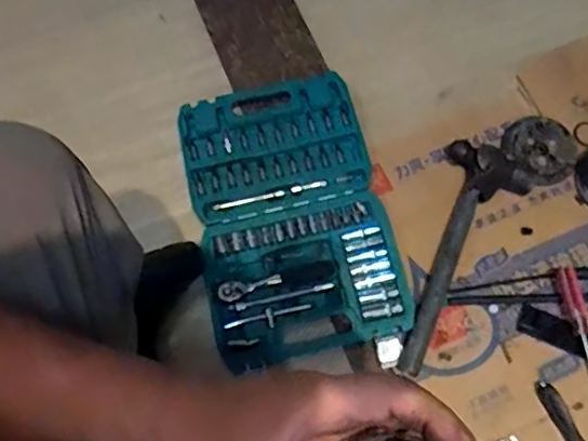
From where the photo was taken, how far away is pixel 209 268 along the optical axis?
0.852m

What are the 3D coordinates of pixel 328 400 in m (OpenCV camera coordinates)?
(0.015, 0.078, 0.276)

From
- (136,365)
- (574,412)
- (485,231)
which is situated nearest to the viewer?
(136,365)

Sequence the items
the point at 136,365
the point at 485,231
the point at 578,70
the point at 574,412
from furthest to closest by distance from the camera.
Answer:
the point at 578,70, the point at 485,231, the point at 574,412, the point at 136,365

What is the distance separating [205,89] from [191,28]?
0.330 feet

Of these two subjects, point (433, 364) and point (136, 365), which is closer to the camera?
point (136, 365)

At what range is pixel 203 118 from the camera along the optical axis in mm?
952

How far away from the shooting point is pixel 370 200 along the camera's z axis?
87.7 cm

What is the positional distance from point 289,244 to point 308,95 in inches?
9.96

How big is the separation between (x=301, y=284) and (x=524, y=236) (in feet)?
1.060

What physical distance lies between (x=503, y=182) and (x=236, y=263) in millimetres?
382

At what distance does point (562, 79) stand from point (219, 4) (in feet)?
1.874

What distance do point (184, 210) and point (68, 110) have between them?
32.2 cm

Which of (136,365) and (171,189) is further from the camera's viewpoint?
(171,189)

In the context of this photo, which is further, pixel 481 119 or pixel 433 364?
pixel 481 119

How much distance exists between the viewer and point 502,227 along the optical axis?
890 mm

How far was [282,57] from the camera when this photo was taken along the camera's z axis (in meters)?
1.071

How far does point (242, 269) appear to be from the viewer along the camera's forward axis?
2.799 feet

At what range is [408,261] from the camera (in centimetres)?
84.6

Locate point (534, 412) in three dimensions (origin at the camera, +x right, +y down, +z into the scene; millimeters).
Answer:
(295, 235, 785)

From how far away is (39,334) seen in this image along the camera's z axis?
35.8 centimetres

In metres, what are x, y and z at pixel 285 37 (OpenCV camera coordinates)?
(-0.014, -0.315, 1.090)

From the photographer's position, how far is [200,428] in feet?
0.952
